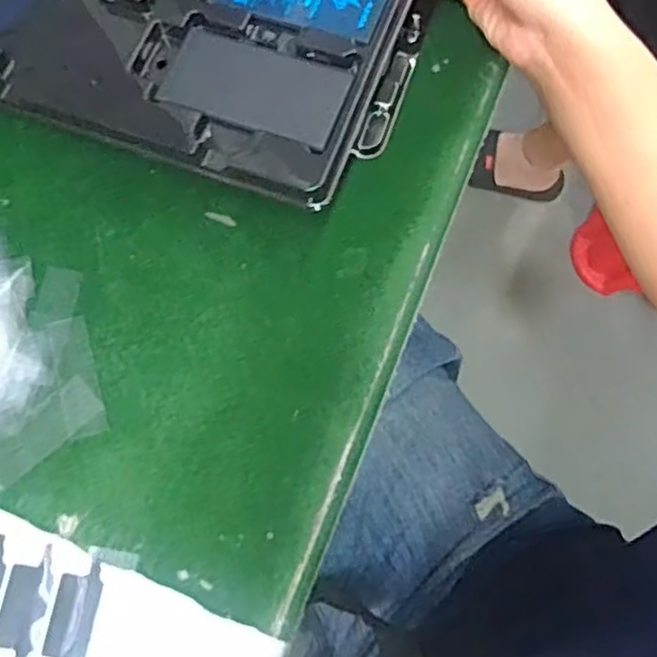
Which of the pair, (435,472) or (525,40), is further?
(435,472)

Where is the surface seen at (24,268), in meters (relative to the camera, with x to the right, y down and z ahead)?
(-0.148, -0.030, 0.336)

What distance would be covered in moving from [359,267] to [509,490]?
29.8 centimetres

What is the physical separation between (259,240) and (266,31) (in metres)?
0.103

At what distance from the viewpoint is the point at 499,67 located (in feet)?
1.251

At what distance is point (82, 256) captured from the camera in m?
0.340

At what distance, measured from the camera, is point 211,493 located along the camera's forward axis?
324mm

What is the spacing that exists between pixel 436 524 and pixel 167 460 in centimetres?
28.7

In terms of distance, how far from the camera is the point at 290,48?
0.328 meters

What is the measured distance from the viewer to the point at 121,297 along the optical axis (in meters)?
0.338

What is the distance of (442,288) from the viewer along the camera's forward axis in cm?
109.1

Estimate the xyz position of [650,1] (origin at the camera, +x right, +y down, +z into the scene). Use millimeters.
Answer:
(331, -338, 695)

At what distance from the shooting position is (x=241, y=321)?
0.342 metres

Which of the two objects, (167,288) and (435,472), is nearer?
(167,288)

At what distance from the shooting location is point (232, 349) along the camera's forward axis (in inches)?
13.32

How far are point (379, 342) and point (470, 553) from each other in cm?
26.4

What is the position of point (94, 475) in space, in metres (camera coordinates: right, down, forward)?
(-0.105, 0.063, 0.320)

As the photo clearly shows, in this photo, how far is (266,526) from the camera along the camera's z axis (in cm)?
32.4

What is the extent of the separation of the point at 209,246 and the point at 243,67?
0.292 feet

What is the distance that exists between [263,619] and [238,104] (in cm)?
22.9
